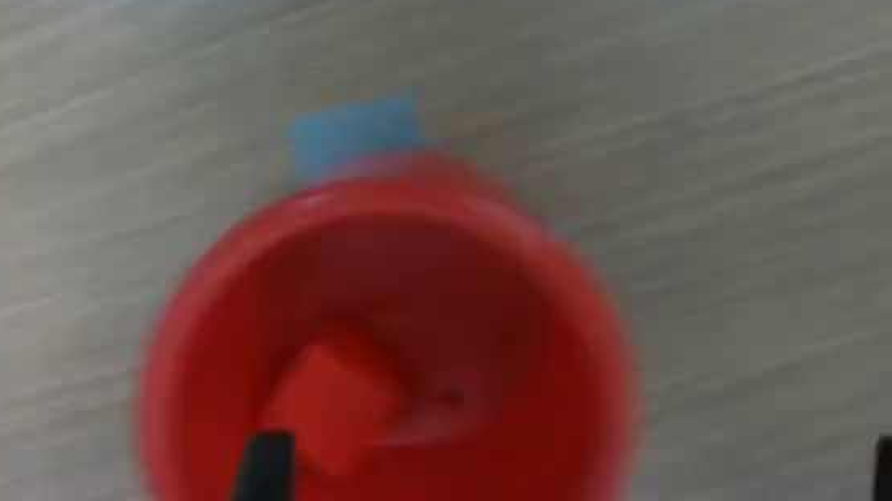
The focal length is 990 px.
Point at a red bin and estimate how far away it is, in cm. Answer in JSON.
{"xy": [407, 250], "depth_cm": 25.6}
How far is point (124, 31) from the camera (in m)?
0.256
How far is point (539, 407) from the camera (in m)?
0.240
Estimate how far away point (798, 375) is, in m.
0.262
